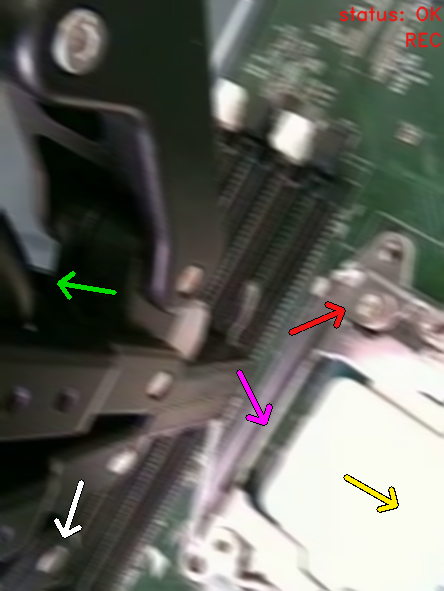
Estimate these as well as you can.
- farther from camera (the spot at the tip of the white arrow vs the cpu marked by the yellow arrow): the cpu marked by the yellow arrow
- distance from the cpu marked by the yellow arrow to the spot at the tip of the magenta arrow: 0.04 meters
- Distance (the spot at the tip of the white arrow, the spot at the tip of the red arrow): 0.08 meters
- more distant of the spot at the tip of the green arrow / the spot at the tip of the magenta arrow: the spot at the tip of the magenta arrow
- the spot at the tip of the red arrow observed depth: 0.17 meters
